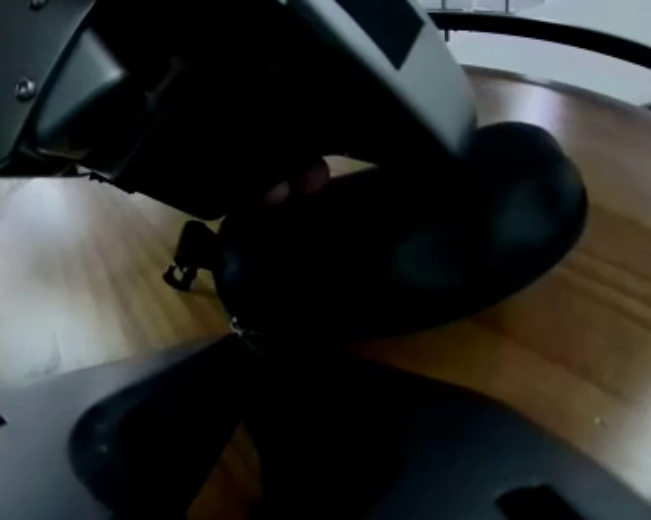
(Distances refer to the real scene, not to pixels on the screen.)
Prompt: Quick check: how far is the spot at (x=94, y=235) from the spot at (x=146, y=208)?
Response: The distance is about 0.060 m.

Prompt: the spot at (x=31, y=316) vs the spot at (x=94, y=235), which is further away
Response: I think the spot at (x=94, y=235).

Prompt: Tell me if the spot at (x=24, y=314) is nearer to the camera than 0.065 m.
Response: no

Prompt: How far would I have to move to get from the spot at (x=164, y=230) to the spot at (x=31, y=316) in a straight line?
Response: Roughly 0.140 m in a straight line.

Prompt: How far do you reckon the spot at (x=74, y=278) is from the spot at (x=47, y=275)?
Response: Roughly 0.045 m.

